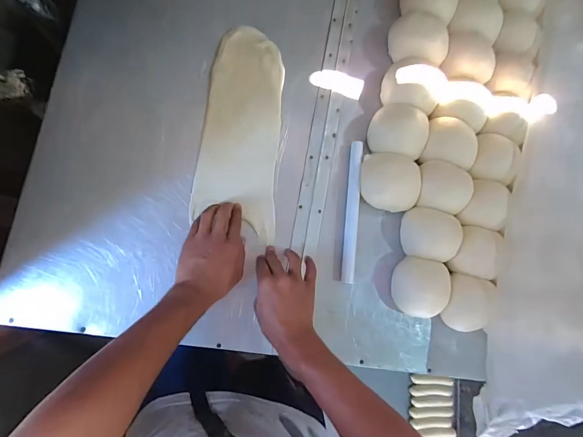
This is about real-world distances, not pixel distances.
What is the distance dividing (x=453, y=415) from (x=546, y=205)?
4.257ft

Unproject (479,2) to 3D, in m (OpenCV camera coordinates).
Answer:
(0.369, -0.424, 0.643)

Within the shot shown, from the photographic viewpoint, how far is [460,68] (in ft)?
2.080

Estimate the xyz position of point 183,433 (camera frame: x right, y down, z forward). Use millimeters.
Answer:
(-148, 297, 451)

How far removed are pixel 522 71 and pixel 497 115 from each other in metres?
0.096

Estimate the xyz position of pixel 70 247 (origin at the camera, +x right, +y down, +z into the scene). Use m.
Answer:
(-0.324, 0.042, 0.482)

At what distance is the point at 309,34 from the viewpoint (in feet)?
1.984

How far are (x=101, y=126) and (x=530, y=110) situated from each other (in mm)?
756

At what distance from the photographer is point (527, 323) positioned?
0.569 m

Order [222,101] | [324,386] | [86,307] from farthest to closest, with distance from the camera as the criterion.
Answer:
[222,101], [86,307], [324,386]

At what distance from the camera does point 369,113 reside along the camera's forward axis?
24.24 inches

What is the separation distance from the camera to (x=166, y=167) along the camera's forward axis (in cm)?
52.5

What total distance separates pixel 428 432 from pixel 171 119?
165.8cm

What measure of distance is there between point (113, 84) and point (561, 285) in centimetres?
83.1

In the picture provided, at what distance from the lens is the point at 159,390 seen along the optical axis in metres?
0.588

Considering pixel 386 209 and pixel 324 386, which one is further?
pixel 386 209

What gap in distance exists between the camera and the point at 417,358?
1.985ft

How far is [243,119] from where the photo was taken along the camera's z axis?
0.556 m

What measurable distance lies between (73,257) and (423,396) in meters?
1.523

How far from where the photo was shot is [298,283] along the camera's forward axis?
1.509 ft

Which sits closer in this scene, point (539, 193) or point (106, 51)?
point (106, 51)

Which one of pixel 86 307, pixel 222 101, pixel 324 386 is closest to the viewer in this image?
pixel 324 386

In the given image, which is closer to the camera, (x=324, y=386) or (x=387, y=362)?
(x=324, y=386)
